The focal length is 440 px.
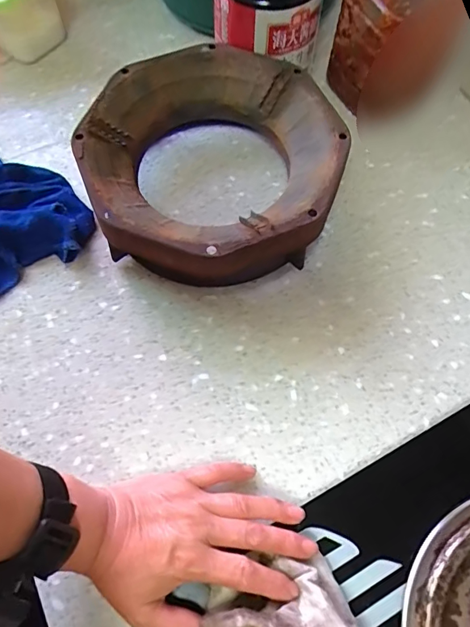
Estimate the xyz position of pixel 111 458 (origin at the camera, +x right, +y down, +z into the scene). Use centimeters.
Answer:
(-10.3, 12.1, 37.0)

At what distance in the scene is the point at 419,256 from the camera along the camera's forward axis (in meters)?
0.451

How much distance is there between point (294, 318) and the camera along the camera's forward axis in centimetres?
42.2

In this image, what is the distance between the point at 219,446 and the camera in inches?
14.80

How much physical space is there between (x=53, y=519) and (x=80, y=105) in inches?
17.26

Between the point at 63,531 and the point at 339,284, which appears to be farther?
the point at 339,284

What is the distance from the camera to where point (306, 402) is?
391mm

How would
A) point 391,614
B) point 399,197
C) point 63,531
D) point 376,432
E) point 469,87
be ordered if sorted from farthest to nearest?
point 469,87, point 399,197, point 376,432, point 391,614, point 63,531

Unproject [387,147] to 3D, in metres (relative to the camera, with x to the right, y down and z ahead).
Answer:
(0.177, -0.192, 0.513)

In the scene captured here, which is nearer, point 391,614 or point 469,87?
point 391,614

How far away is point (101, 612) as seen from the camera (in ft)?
1.080

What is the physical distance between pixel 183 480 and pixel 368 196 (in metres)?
0.342

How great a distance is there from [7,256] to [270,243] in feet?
0.826

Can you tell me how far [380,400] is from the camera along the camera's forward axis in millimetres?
393

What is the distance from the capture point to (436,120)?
21.02 inches

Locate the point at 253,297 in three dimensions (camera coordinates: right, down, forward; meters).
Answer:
(0.018, -0.016, 0.429)

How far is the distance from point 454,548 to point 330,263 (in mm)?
262

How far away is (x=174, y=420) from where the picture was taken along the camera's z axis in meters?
0.383

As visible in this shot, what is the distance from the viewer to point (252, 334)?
1.361 feet

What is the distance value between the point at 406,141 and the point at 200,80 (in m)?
0.250

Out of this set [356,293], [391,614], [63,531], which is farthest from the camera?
[356,293]

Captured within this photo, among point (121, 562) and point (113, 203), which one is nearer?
point (121, 562)

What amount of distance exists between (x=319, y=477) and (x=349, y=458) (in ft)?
0.099
